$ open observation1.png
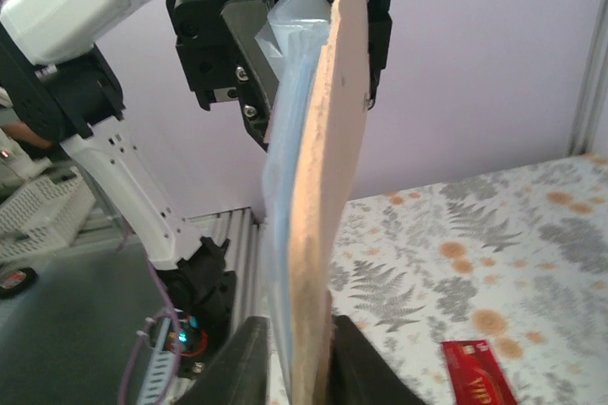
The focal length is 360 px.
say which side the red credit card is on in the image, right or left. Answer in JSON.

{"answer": "right"}

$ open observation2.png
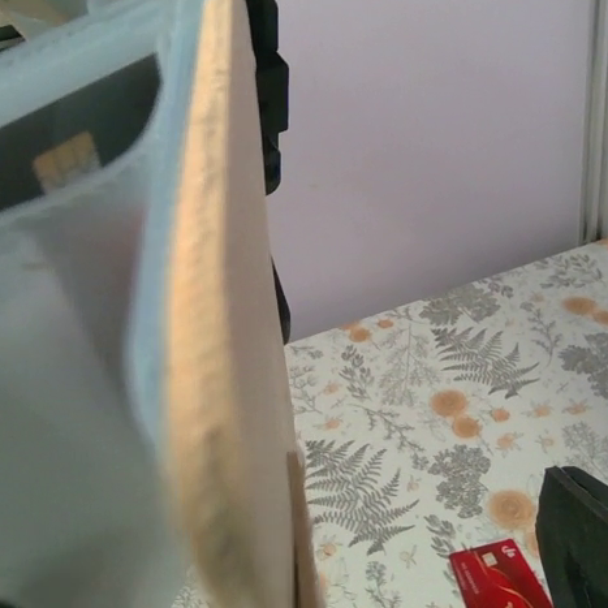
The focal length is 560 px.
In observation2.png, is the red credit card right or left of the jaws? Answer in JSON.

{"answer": "right"}

